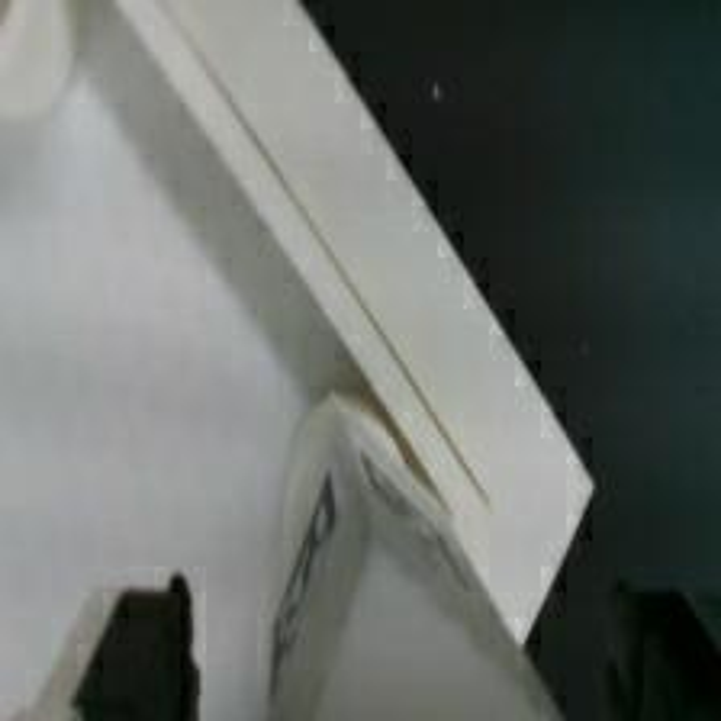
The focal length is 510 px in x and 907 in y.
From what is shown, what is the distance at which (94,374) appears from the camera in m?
0.141

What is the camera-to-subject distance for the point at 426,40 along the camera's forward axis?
0.489 feet

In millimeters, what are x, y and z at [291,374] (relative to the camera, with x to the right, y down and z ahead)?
(-22, 3, 147)

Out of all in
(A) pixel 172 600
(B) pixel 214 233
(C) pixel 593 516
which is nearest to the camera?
(A) pixel 172 600

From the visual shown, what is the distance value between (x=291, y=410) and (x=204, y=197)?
4.1 cm

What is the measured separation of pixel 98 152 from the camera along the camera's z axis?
0.138 m

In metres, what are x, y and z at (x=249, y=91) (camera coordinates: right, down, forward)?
(-0.027, -0.034, 0.117)

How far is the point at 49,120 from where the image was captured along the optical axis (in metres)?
0.136

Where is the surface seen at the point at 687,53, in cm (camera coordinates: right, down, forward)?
(10.0, -5.3, 15.8)

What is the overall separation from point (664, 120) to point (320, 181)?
0.112m

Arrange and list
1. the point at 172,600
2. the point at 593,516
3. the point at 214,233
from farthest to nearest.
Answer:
the point at 593,516, the point at 214,233, the point at 172,600

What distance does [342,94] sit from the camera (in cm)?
11.9

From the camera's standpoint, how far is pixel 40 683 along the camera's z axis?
0.143 m

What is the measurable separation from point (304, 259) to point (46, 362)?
0.251 feet

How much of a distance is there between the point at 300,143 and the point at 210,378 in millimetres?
50

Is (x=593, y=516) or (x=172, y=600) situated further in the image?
(x=593, y=516)

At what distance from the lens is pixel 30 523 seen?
14.1 centimetres

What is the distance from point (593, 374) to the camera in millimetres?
160

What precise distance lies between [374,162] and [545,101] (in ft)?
0.211

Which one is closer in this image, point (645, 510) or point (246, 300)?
point (246, 300)

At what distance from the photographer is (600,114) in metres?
0.156

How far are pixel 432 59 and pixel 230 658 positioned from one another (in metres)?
0.115
